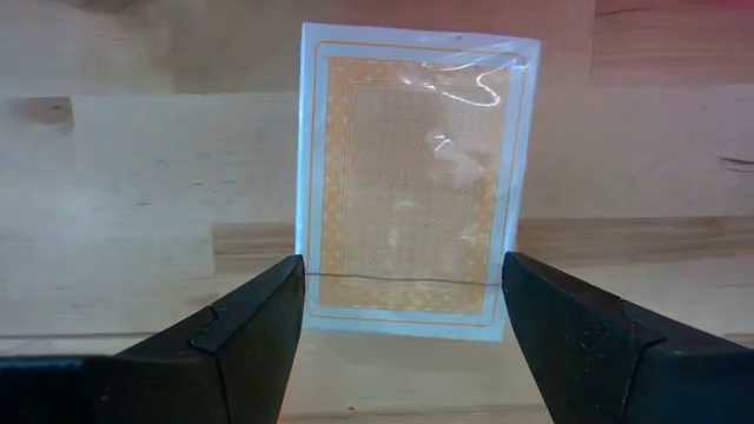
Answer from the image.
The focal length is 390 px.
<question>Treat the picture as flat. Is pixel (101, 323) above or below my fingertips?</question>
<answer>Below.</answer>
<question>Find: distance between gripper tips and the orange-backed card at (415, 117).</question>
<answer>Roughly 1.8 in.</answer>
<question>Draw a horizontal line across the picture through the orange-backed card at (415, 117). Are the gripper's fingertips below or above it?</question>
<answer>Below.</answer>
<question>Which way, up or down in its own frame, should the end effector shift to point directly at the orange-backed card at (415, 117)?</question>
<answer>Up.</answer>
